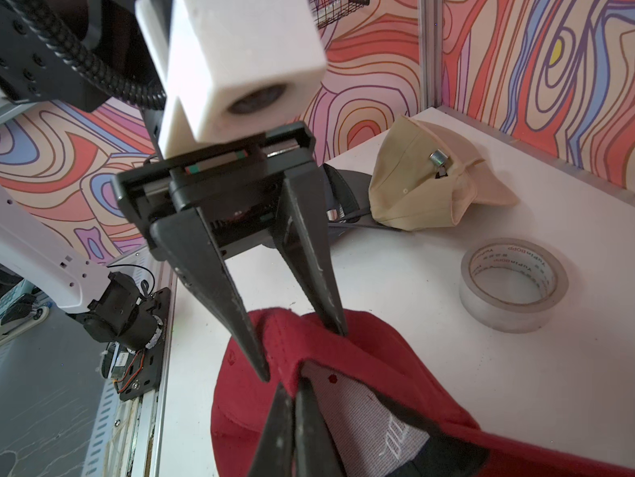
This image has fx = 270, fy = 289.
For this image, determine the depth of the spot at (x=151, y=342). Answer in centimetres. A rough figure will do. 46cm
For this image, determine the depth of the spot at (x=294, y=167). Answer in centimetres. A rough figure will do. 15cm
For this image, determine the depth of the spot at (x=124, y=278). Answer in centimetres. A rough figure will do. 42cm
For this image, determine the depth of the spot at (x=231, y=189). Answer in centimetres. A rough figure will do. 13cm
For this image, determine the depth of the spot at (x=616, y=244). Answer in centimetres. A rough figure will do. 37cm
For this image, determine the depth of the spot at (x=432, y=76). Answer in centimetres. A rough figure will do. 67cm
